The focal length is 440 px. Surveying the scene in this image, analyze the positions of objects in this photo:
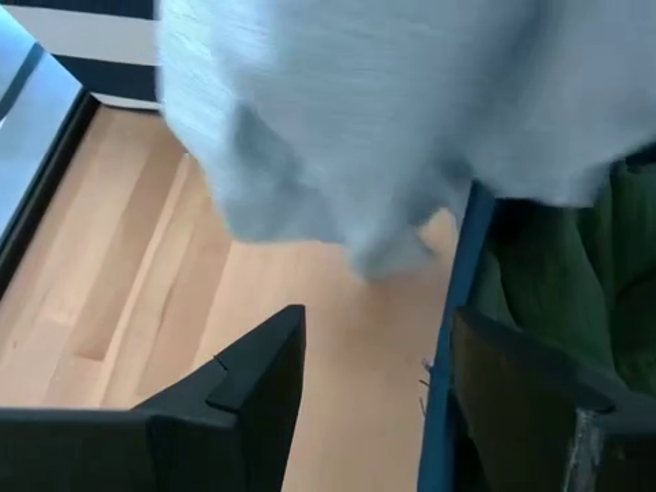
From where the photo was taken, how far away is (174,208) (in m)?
0.509

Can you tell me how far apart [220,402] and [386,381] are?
380 millimetres

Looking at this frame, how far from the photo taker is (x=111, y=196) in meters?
0.523

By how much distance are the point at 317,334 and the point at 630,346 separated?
0.900ft

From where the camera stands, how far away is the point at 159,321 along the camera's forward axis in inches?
17.91

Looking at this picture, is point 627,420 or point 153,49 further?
point 153,49

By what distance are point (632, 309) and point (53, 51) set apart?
0.590 meters

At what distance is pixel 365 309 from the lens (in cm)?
44.7

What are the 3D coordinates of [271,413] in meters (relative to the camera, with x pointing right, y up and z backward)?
(-0.009, -0.028, -0.072)

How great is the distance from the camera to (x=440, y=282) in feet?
1.481

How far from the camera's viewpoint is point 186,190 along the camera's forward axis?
517mm

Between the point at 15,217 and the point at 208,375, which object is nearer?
the point at 208,375

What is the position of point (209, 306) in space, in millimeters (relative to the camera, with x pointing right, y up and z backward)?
(-123, -63, -458)

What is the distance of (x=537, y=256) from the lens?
23.7cm

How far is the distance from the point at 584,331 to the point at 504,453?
0.181 meters

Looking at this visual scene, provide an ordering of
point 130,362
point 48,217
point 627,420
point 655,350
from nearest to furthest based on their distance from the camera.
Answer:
point 627,420, point 655,350, point 130,362, point 48,217

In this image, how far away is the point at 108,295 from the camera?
1.542 feet
